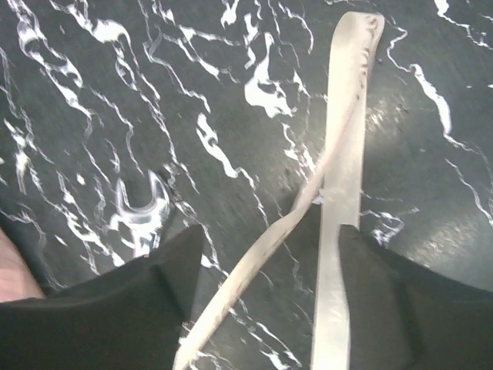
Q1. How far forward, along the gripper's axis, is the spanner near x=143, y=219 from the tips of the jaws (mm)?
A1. 71

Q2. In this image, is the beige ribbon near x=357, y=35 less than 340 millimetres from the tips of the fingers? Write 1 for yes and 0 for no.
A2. 1

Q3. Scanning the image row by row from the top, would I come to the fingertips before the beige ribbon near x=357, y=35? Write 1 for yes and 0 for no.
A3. 0

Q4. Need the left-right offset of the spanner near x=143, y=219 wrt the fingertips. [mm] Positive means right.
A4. -101

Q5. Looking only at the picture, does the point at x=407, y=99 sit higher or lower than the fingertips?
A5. higher

